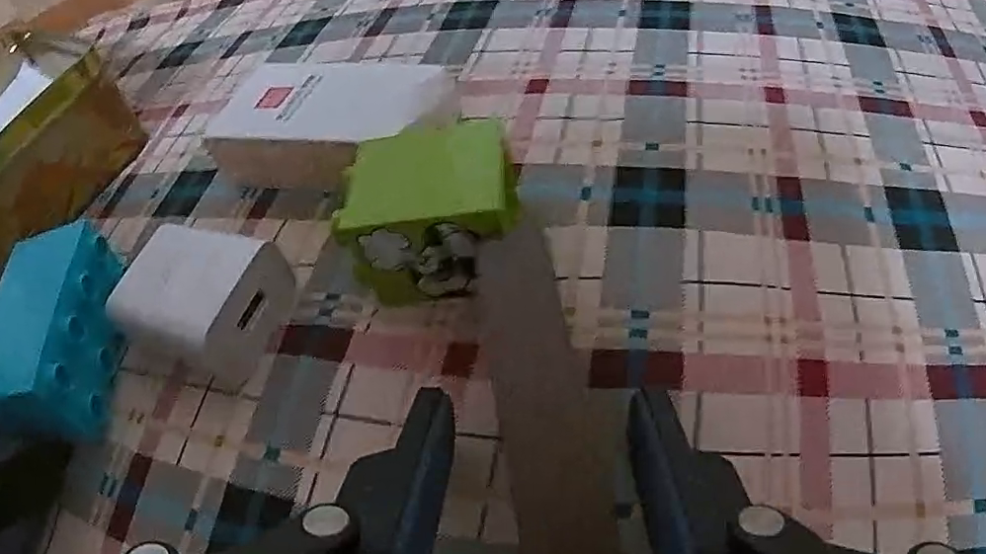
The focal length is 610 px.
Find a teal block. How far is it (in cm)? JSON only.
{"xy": [48, 351], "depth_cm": 12.2}
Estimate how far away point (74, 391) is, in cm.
12.7
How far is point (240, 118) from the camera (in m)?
0.181
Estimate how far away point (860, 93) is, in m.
0.192
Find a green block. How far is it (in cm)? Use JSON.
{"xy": [428, 190], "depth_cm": 13.8}
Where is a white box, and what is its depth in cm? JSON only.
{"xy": [290, 127], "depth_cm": 17.2}
